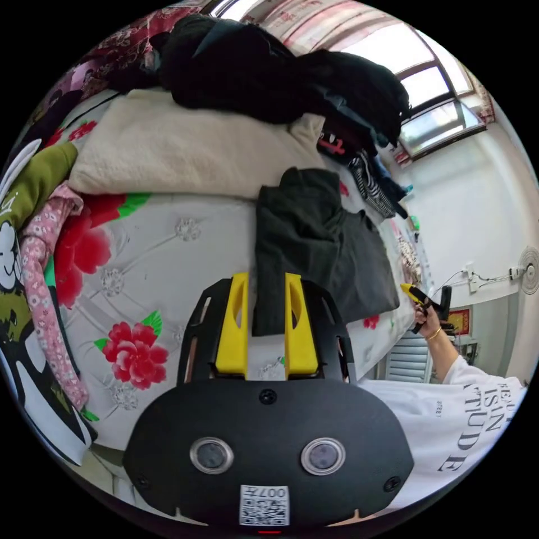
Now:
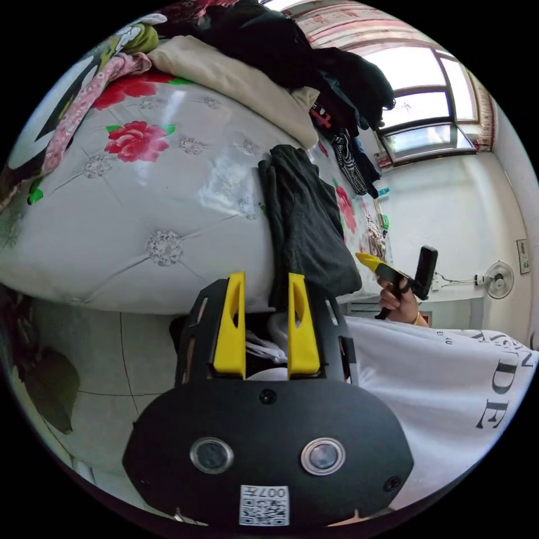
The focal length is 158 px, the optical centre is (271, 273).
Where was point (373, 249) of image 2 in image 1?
[408, 277]
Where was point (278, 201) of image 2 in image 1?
hidden
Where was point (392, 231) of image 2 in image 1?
[424, 232]
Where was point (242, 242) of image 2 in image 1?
hidden
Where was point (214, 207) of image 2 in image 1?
hidden
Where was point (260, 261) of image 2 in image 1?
hidden
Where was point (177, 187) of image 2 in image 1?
hidden
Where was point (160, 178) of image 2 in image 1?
hidden
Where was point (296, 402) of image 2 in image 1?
on the gripper
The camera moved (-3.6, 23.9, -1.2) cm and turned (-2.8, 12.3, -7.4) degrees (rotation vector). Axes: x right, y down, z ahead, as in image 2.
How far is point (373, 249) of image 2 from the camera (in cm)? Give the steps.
Match in image 1: (408, 277)
Lens distortion: too large to triangulate
Depth by eye ≈ 88.8 cm
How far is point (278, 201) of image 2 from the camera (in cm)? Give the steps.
Match in image 1: hidden, so can't triangulate
Depth by eye ≈ 26.3 cm
